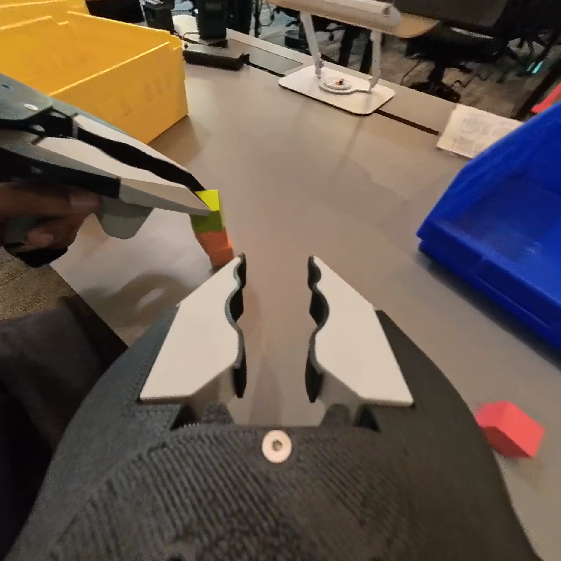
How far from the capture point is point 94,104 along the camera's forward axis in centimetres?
27.7

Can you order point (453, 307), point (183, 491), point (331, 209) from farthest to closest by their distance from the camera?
point (331, 209)
point (453, 307)
point (183, 491)

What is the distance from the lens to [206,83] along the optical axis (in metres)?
0.516

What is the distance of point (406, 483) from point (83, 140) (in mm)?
242

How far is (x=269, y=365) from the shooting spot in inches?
8.29

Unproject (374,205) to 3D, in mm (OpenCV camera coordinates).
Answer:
(129, -104, 333)

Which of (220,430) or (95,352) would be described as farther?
(95,352)

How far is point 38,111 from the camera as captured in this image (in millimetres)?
144

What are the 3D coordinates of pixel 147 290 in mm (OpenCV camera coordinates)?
(-133, 10, 241)

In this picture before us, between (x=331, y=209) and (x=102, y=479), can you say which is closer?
(x=102, y=479)

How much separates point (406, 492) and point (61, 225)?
0.782 ft

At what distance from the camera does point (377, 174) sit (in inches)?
14.69

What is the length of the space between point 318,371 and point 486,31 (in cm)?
260.2

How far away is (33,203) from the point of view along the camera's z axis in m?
0.144

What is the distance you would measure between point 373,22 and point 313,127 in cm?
15.8

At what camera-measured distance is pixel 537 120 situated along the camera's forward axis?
27.5 centimetres

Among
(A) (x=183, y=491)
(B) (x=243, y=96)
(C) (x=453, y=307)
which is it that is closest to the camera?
(A) (x=183, y=491)

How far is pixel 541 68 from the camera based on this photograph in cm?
273.7

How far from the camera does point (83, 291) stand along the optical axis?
236 millimetres

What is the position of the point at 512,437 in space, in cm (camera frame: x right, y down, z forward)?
(16.1, 10.8, 17.0)

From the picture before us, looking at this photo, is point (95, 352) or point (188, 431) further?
point (95, 352)

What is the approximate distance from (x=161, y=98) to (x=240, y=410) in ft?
1.450

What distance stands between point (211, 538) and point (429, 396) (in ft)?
0.186
